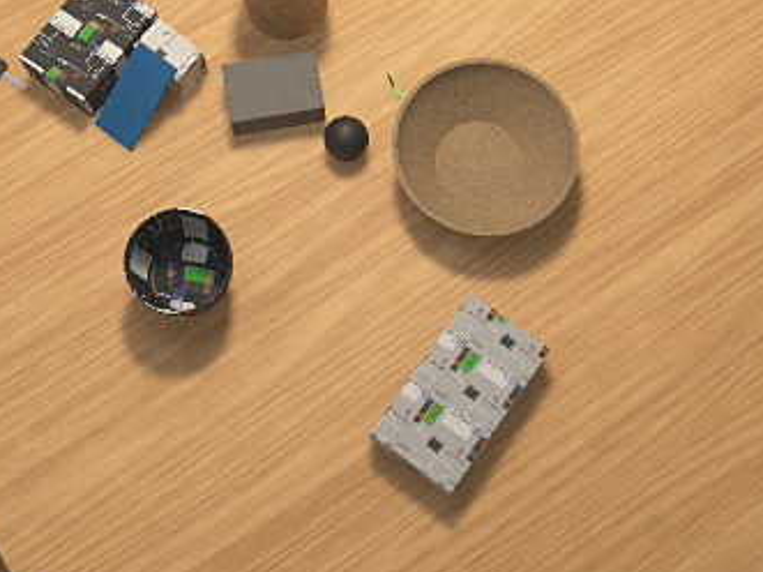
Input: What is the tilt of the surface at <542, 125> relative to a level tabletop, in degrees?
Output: 51
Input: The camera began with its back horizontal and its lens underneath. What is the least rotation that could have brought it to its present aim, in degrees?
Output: 12
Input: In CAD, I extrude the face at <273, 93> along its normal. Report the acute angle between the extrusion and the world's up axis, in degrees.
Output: 0
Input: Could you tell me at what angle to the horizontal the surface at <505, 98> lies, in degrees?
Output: 50
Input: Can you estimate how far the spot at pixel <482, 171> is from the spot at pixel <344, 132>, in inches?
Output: 5
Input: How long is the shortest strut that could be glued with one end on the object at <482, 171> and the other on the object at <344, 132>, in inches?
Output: 1
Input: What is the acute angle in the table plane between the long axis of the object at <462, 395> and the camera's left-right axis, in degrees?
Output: 54
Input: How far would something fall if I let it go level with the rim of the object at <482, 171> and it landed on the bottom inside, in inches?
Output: 2
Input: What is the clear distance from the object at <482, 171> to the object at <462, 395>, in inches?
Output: 2
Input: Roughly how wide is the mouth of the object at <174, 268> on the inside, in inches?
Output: 4
